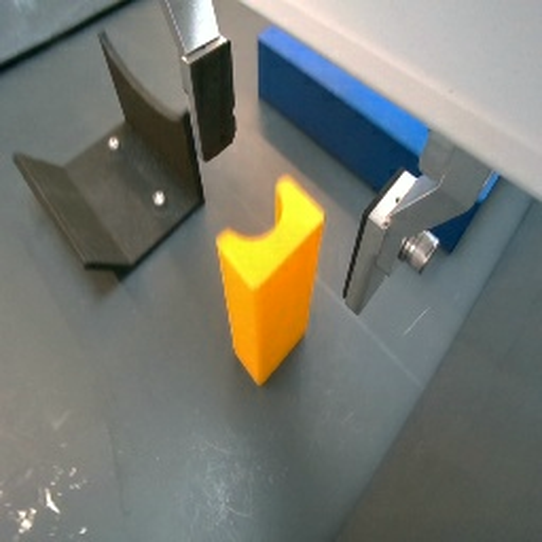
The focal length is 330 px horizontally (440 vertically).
- Determine whether the surface at column 64, row 68 is positioned at a distance of less than 50 cm from the camera.
- Yes.
- Is the surface at column 348, row 87 or is the surface at column 106, row 348 the farther one from the camera? Reply in plain English.
- Between the surface at column 348, row 87 and the surface at column 106, row 348, the more distant from the lens is the surface at column 348, row 87.
- Along the viewing direction, how far away is the surface at column 227, row 365? Reply in plain English.
- The camera depth at the surface at column 227, row 365 is 23.5 cm.
- How distant is the surface at column 106, row 348 from the surface at column 64, row 68? Reply in plain English.
- Taking depth into account, the surface at column 64, row 68 and the surface at column 106, row 348 are 28.8 cm apart.
- From the camera's point of view, is the surface at column 363, row 117 more than 70 cm away?
- No.
- So how far away from us is the surface at column 346, row 250 in this picture? Reply in plain English.
- The distance from the camera to the surface at column 346, row 250 is 27.5 cm.
- Depth of the surface at column 147, row 132 from the viewer? Reply in plain English.
- Measured from the camera, the surface at column 147, row 132 is 30.0 cm away.
